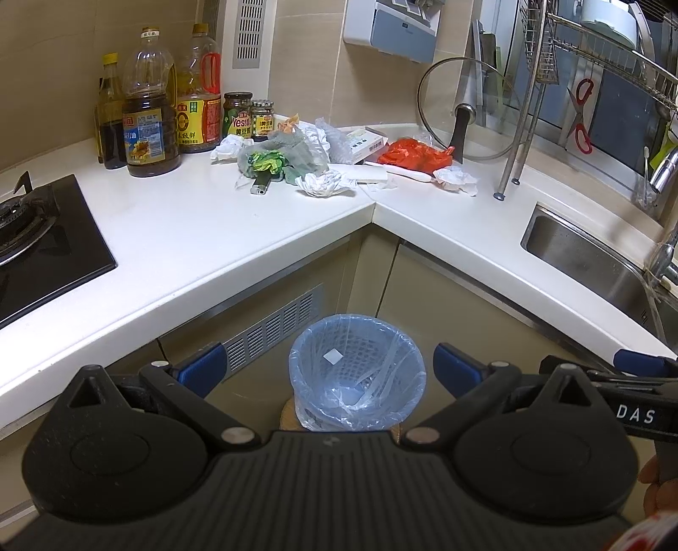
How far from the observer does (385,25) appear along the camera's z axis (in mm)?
485

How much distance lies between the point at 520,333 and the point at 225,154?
594 millimetres

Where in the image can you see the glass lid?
(465, 108)

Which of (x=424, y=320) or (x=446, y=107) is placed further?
(x=446, y=107)

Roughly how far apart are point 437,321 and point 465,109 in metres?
0.580

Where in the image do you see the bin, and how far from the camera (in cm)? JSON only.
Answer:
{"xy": [357, 371], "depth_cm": 66.7}

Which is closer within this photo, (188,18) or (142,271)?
(142,271)

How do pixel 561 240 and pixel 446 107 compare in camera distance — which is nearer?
pixel 561 240

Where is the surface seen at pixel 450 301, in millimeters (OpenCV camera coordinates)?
(195, 54, 495)

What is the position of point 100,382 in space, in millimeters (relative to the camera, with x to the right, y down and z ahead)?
(-67, 33, 70)

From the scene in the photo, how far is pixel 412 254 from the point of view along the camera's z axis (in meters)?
0.513

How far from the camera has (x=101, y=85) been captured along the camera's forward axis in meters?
0.414

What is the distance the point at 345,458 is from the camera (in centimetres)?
5.3

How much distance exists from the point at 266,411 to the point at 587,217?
38.55 inches

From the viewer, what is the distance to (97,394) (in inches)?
2.74

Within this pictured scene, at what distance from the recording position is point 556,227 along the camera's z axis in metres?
0.673

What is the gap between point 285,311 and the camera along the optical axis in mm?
492

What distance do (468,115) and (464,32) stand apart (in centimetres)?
31.4

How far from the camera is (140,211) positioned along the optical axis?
396 mm
